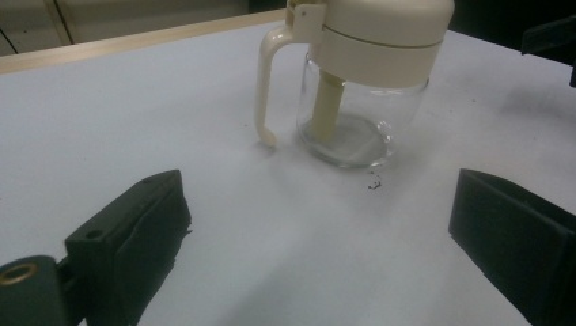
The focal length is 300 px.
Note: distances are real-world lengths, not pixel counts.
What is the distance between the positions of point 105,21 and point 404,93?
143.9cm

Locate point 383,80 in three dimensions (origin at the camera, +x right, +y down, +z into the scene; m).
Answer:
(0.054, -0.045, 0.163)

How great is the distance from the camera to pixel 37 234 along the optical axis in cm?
15.8

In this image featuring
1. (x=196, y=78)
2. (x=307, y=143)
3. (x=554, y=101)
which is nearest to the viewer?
(x=307, y=143)

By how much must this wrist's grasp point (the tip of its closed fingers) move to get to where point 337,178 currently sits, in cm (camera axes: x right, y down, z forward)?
(2.6, 0.5, 9.8)

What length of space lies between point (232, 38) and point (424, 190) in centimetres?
30.4

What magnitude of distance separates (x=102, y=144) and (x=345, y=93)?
0.177 m

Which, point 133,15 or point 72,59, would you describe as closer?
point 72,59

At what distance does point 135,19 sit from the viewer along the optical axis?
1.288 metres

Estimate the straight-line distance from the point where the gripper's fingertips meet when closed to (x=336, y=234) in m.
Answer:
0.075

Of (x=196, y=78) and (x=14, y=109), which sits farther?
(x=196, y=78)

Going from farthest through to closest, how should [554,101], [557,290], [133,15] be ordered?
[133,15] > [554,101] > [557,290]

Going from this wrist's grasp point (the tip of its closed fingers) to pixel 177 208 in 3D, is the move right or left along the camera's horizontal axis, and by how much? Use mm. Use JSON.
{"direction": "left", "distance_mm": 42}

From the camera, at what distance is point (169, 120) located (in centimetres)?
24.2

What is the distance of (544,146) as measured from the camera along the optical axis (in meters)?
0.266

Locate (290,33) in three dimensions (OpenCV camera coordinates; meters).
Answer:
(0.002, -0.073, 0.165)

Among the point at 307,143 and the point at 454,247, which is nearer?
the point at 454,247

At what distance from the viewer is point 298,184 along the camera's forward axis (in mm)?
203

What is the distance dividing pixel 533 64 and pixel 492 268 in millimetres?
495

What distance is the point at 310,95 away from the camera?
0.203m

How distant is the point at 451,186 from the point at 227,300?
174 millimetres

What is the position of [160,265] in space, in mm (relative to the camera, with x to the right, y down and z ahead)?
(-32, 26, 74)

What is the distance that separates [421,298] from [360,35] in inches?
5.51

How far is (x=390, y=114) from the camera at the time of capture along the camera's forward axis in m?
0.185

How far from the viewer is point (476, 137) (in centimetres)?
26.6

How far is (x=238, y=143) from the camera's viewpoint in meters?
0.229

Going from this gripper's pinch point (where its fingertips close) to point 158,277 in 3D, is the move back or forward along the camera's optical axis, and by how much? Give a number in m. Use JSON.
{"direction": "back", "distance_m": 0.040}
